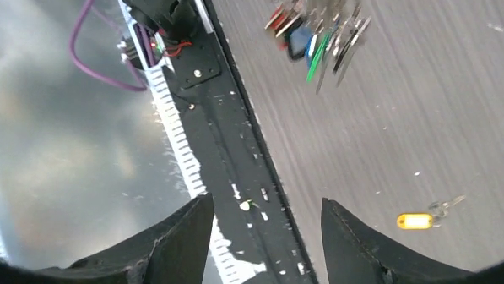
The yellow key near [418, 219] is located 39.2 cm from the end effector's fingertips.
